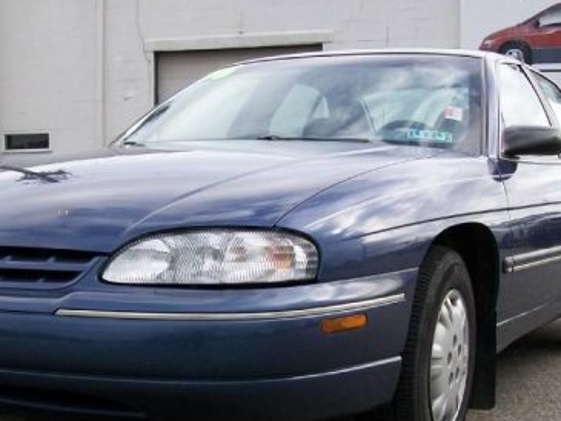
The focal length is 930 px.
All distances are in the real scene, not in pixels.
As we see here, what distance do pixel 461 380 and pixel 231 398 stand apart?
115 centimetres

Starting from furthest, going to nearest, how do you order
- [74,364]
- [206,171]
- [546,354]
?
1. [546,354]
2. [206,171]
3. [74,364]

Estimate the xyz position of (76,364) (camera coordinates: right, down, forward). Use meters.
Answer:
(-0.53, 0.40, 2.38)

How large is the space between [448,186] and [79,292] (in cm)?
137

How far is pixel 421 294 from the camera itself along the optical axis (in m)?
2.95

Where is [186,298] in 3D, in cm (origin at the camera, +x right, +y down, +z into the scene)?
(-24, 23, 240)

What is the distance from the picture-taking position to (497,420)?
3.85m

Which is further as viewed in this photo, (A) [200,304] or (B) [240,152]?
(B) [240,152]

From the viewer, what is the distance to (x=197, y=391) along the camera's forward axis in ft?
7.84

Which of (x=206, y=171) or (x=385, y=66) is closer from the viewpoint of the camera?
(x=206, y=171)

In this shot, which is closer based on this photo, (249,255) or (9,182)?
(249,255)

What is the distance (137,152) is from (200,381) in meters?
1.30

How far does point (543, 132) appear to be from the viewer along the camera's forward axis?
3.70 m

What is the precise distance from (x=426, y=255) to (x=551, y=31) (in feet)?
53.2

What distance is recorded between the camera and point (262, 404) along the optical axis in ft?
8.04

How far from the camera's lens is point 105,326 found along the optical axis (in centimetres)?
237

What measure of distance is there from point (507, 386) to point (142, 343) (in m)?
2.64

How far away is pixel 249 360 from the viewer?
2.38m

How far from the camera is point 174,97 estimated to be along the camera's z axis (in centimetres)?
442

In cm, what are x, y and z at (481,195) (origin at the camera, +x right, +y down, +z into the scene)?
(73, -5, 342)

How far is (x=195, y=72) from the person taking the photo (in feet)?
63.9

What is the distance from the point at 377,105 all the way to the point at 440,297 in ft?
3.35

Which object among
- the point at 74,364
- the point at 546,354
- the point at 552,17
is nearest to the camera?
the point at 74,364
